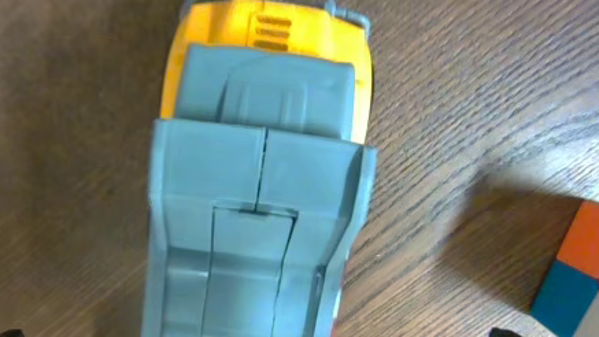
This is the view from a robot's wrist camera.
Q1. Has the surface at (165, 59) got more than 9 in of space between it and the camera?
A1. no

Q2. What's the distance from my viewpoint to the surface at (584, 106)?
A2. approximately 6.8 in

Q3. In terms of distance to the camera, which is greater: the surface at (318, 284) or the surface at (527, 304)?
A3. the surface at (527, 304)

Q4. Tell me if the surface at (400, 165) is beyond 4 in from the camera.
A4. yes

